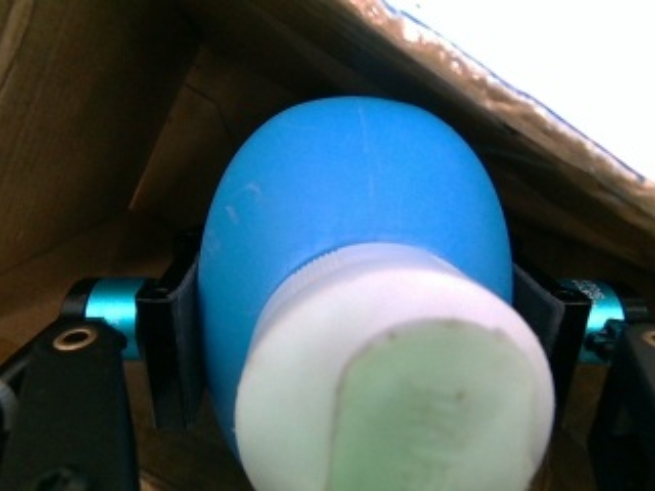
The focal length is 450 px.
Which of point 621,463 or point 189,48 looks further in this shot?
point 189,48

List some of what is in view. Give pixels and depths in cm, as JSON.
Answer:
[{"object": "blue bottle", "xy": [351, 236], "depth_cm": 7.6}]

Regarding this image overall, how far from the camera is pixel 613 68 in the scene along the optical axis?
228 mm

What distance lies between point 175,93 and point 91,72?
0.093 meters

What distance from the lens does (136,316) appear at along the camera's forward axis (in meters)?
0.079

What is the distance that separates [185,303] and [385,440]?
4.6 cm

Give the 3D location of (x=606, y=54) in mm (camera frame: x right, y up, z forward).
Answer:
(138, 95, 227)

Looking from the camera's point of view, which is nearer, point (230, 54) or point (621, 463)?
point (621, 463)

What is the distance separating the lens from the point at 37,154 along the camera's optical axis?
111 mm

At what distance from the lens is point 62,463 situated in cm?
4.8

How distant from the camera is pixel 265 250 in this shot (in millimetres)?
79

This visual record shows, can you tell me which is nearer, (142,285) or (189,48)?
(142,285)

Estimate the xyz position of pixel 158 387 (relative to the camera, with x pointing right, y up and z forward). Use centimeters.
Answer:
(-3.2, -2.7, 8.2)

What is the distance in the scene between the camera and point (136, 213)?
0.220 metres

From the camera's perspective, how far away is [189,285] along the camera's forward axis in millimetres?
86

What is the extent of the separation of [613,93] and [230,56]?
0.629ft

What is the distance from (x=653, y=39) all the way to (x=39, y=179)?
0.905ft

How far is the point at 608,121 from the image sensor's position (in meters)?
0.234
